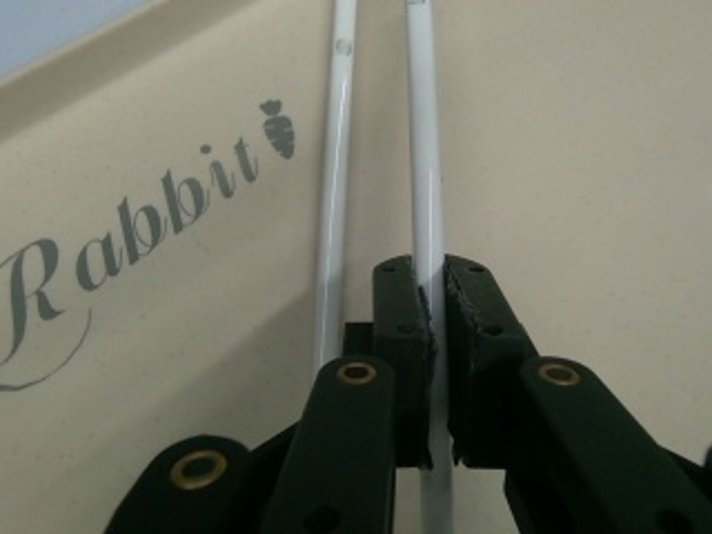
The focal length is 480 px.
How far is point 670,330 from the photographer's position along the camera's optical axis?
130 millimetres

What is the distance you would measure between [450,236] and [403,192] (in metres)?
0.019

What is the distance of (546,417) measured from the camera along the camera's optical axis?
6.1 centimetres

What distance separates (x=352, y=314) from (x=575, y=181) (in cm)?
8.0

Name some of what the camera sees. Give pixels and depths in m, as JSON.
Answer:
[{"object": "tray", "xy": [637, 167], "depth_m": 0.146}]

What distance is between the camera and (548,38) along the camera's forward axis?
0.527 feet

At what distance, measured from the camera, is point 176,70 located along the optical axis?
14.7 cm

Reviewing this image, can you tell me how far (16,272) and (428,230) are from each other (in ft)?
0.341

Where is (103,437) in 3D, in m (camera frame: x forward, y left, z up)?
(0.114, 0.058, -0.039)

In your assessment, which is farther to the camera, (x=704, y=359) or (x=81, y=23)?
(x=81, y=23)

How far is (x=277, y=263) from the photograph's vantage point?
5.11 inches

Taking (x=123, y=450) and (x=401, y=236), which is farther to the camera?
(x=401, y=236)

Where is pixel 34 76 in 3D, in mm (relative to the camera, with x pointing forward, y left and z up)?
(134, 86, 51)

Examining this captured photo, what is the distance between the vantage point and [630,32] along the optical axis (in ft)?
0.538

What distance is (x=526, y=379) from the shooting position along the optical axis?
0.069 m

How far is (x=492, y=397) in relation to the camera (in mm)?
76

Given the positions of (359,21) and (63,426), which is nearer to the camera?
(63,426)

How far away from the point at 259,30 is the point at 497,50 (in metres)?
0.078
